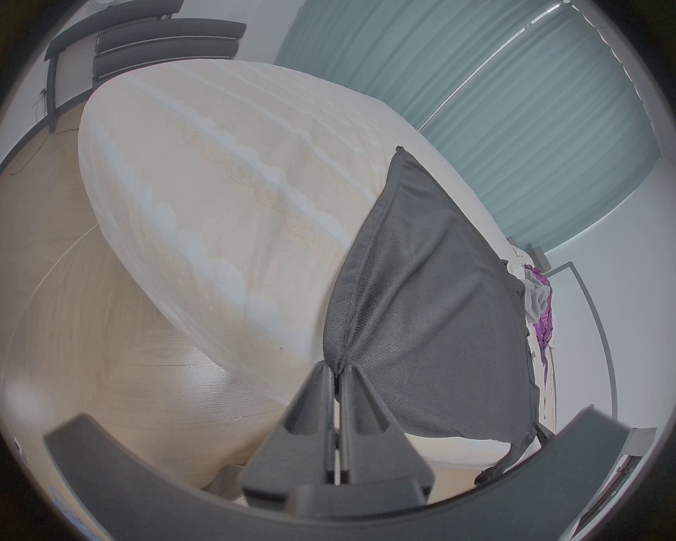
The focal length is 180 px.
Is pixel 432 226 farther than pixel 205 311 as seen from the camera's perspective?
Yes

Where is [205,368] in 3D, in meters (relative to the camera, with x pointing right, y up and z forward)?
(-0.319, -0.238, 0.351)

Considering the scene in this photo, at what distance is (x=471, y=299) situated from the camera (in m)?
0.20

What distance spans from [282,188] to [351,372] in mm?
123

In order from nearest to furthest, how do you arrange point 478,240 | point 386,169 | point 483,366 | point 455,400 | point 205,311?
point 205,311
point 455,400
point 483,366
point 386,169
point 478,240

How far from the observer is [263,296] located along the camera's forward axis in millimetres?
93

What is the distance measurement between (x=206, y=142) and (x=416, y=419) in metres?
0.25

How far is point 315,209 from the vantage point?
5.15 inches

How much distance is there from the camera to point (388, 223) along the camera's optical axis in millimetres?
162

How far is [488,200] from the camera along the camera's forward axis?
1.26 meters

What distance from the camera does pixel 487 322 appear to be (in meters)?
0.20

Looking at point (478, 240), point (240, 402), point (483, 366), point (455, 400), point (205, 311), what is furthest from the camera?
point (240, 402)

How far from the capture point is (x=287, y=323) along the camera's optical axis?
3.74 inches

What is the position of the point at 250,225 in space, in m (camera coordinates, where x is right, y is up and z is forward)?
(-0.051, 0.026, 0.101)

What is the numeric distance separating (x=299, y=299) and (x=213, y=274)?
1.95 inches

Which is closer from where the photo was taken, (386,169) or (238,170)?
(238,170)

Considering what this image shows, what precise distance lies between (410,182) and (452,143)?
1.49m

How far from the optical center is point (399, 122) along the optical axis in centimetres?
69.7

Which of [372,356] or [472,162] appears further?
[472,162]

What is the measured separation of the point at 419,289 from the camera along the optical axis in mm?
148

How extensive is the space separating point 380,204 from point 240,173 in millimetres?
126

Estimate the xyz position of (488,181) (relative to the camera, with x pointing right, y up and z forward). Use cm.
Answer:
(126.9, 74.6, 116.9)

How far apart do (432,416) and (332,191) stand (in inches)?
7.78
